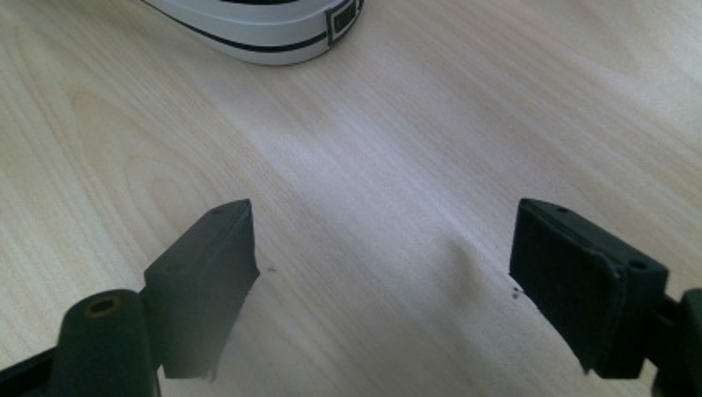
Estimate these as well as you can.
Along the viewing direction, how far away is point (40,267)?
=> 0.121 m
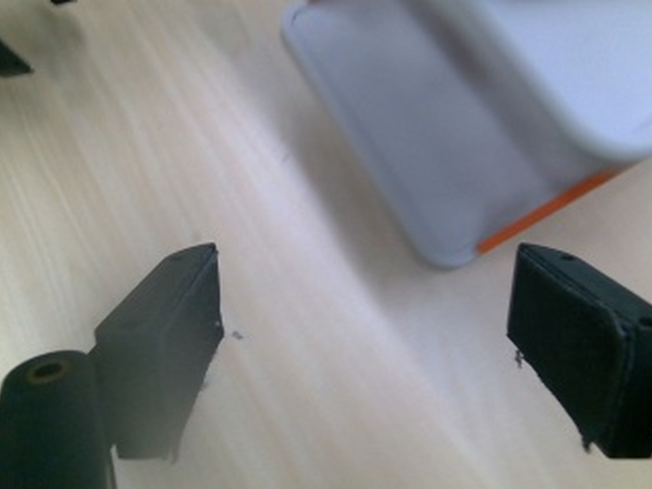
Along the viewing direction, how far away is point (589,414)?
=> 0.076 m
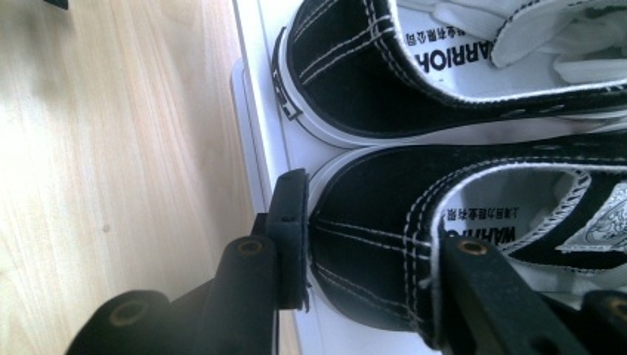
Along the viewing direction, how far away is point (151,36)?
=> 0.284 m
